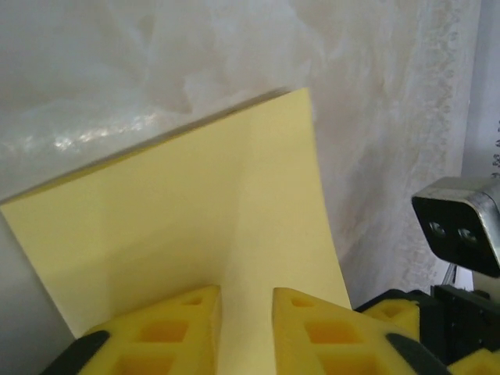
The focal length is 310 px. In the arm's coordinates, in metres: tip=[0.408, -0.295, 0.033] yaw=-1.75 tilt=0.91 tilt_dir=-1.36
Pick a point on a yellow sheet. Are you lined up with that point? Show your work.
Yellow sheet: pixel (217, 205)
Where the gripper would land if lowered vertically: (215, 288)
Gap right in the image: about 0.000 m
Gap up in the image: about 0.028 m
Image right, in the arm's axes = (cos(yaw), sin(yaw)) = (cos(-1.75), sin(-1.75)) = (-0.178, -0.984)
Image up, in the arm's axes = (-sin(yaw), cos(yaw)) = (0.984, -0.178)
Move = gap right * image right + gap up * image up = 0.000 * (-0.178, -0.984) + 0.028 * (0.984, -0.178) = (0.028, -0.005) m
Goal = tip + move = (0.408, -0.295) + (0.028, -0.005) = (0.436, -0.300) m
Distance to move = sqrt(0.028^2 + (-0.005)^2) = 0.028 m
Lined up (within 0.02 m)? 0.028 >= 0.02, so no
